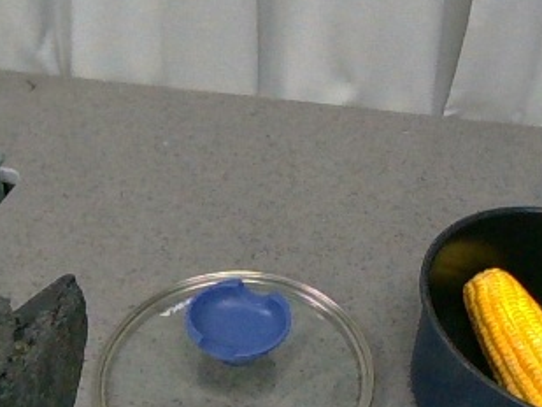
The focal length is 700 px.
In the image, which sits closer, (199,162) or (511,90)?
(199,162)

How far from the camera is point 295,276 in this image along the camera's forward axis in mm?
517

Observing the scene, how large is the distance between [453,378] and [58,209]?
35.2cm

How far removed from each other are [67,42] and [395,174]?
0.379 meters

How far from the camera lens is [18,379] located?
0.080m

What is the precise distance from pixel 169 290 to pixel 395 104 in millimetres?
343

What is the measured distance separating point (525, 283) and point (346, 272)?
0.127 m

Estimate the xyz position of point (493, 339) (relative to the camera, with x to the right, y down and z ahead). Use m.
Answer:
(0.130, 0.079, 0.404)

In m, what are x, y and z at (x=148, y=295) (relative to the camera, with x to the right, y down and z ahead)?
(-0.085, 0.064, 0.497)

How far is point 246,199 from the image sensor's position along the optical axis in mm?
593

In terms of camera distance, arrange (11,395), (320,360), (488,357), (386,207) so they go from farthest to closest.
1. (386,207)
2. (320,360)
3. (488,357)
4. (11,395)

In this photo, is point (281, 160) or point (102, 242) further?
point (281, 160)

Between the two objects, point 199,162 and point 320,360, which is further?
point 199,162

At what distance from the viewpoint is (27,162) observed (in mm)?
632

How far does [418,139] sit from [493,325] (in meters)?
0.304

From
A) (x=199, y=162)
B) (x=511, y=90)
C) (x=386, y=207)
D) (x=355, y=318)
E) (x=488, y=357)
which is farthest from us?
(x=511, y=90)

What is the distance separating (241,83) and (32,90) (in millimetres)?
218

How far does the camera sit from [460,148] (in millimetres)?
672

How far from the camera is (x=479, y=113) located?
71.2 cm

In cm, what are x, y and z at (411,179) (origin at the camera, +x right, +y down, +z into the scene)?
(12.7, -2.1, 62.4)

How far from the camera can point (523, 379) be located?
0.373m

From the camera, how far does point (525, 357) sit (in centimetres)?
38.0

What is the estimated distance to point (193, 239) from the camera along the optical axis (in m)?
0.548
